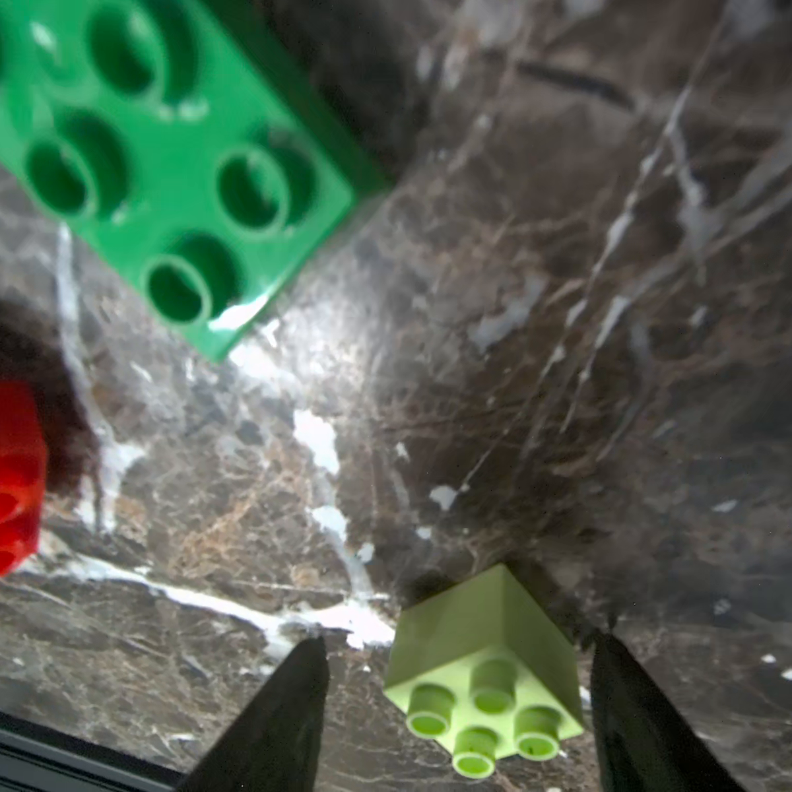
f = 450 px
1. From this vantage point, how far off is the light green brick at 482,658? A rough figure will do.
about 9 cm
